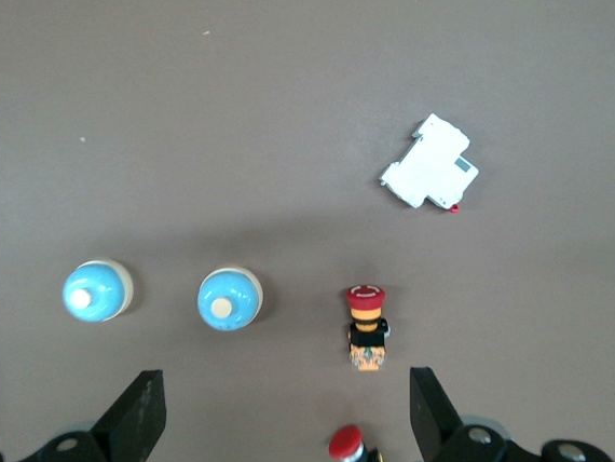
The 3D distance between the point at x=249, y=398 and the point at x=5, y=2 comes to 0.47 m.
The point at x=127, y=119 sits 0.42 m from the camera.
The distance between the lens and the point at x=15, y=335 is 0.46 m.
Looking through the camera, the point at x=250, y=236 is about 0.43 m away.
The straight-line distance between the point at x=250, y=236 and the point at x=469, y=296 is 0.23 m.
